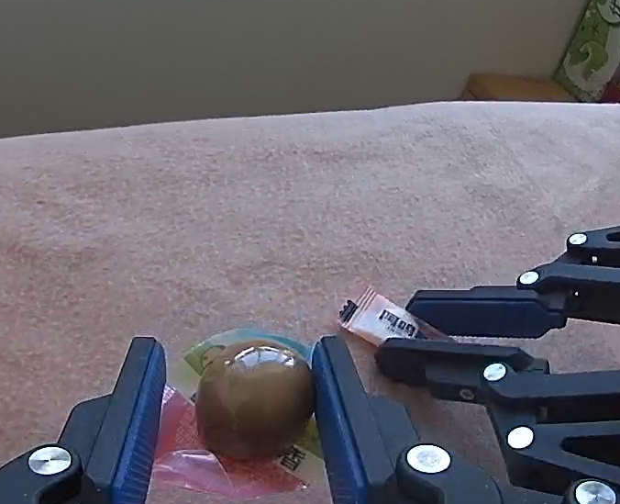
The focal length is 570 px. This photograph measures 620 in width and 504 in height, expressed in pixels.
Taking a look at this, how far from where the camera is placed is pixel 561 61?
0.943 metres

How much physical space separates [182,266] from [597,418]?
150mm

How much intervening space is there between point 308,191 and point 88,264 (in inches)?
3.98

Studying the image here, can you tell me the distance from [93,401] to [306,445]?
0.047m

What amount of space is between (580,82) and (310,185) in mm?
880

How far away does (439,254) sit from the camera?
24.0 centimetres

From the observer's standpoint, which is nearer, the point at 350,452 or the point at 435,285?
the point at 350,452

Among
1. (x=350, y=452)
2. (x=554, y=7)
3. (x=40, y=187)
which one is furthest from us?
(x=554, y=7)

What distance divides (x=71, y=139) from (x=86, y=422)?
0.601 ft

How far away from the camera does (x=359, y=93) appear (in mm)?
815

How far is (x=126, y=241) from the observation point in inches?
8.14

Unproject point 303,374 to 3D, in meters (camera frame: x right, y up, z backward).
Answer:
(-0.001, -0.025, -0.116)

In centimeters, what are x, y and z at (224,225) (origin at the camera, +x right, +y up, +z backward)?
(-3.4, 1.1, -22.4)

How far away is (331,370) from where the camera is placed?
10.9 cm

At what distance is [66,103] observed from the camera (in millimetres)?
628

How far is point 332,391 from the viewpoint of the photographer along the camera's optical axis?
0.336 ft

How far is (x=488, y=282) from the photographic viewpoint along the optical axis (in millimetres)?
236

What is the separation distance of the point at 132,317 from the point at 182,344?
0.020 m

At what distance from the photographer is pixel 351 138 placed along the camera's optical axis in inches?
10.98

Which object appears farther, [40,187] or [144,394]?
[40,187]

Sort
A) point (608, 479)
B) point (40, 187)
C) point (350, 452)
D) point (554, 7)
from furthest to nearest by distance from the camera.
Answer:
point (554, 7) > point (40, 187) > point (608, 479) > point (350, 452)

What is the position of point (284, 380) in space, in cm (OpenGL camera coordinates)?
(-0.5, -2.6, -11.3)

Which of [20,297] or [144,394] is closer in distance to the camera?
[144,394]
